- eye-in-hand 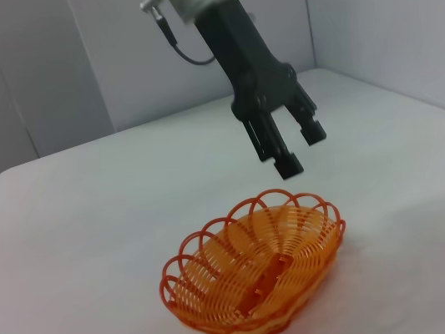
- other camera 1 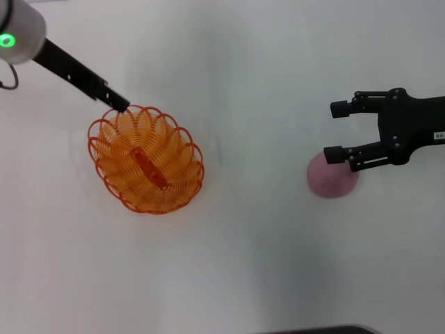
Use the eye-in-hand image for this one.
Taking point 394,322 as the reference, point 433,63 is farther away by 0.285 m.
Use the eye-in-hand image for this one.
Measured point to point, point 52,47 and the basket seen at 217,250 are 0.831 m apart.
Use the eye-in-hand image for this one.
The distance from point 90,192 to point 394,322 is 0.439 m.
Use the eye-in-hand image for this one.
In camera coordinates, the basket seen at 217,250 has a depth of 0.444 m.
